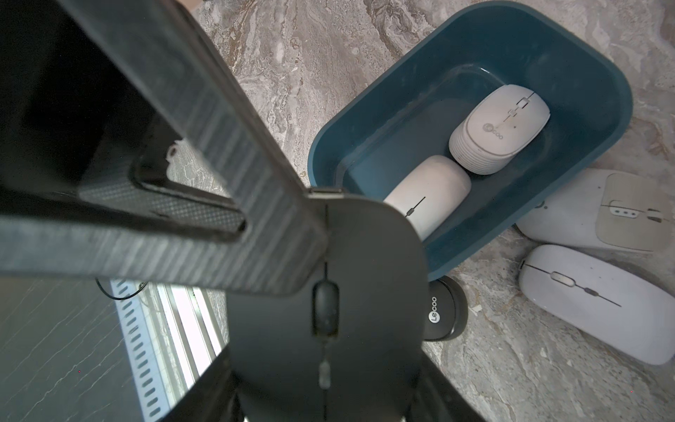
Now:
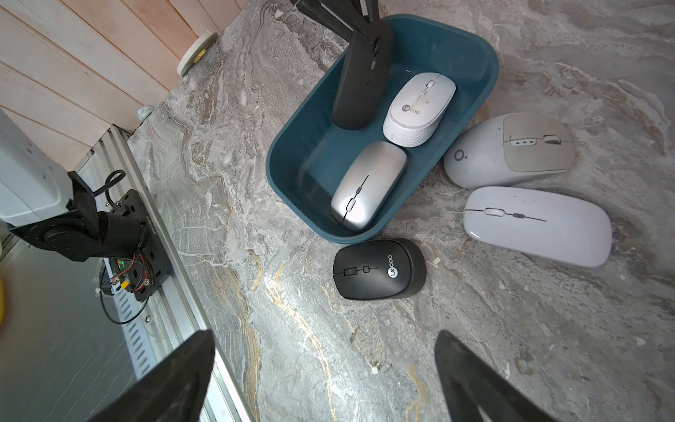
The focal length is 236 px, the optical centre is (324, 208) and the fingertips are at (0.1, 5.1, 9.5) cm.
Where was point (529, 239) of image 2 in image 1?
[592, 318]
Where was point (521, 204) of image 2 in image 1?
[596, 279]
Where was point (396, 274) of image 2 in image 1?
[438, 319]
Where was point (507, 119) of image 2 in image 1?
[611, 177]
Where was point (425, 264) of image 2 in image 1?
[467, 311]
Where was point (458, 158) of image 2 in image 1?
[536, 206]
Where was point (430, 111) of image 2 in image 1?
[515, 139]
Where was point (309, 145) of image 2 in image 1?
[356, 138]
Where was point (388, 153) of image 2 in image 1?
[453, 176]
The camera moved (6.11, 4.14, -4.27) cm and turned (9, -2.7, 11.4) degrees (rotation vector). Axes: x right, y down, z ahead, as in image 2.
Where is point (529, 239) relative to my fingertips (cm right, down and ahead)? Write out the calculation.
In image 1: (592, 318)
Lens distortion: small
With the camera's turn undone = (592, 318) rotated by (-9, 2.7, -11.4) degrees = (664, 309)
Disparity in x = 664 - 529 = 135 px
Pixels from centre = 664 - 324 = 340 px
Depth = (focal length * move right - pixels from centre * move ahead) / disparity = (236 * 6.11 - 340 * (-4.27)) / 135 = (1441.96 - (-1451.8)) / 135 = 2893.76 / 135 = 21.4 cm
Right of the camera = (x - centre x) * depth / focal length = (529 - 324) * 21.4 / 236 = 18.6 cm
Down from the camera = (y - centre y) * depth / focal length = (239 - 208) * 21.4 / 236 = 2.8 cm
From the fingertips = (right, down, depth) - fingertips = (18.6, 2.8, 21.4) - (0.1, 5.1, 9.5) = (18.5, -2.3, 11.9) cm
Is that point where the fingertips would close? no
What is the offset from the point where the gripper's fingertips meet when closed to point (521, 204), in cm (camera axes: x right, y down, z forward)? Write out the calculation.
In image 1: (596, 279)
Lens distortion: small
With the camera's turn undone = (596, 279) rotated by (-9, 2.7, -11.4) degrees = (650, 263)
Disparity in x = 650 - 521 = 129 px
Pixels from centre = 650 - 324 = 326 px
Depth = (focal length * move right - pixels from centre * move ahead) / disparity = (236 * 6.11 - 326 * (-4.27)) / 129 = (1441.96 - (-1392.02)) / 129 = 2833.98 / 129 = 22.0 cm
Right of the camera = (x - centre x) * depth / focal length = (521 - 324) * 22.0 / 236 = 18.4 cm
Down from the camera = (y - centre y) * depth / focal length = (204 - 208) * 22.0 / 236 = -0.4 cm
From the fingertips = (right, down, depth) - fingertips = (18.4, -0.4, 22.0) - (0.1, 5.1, 9.5) = (18.3, -5.5, 12.5) cm
Is that point where the fingertips would close? no
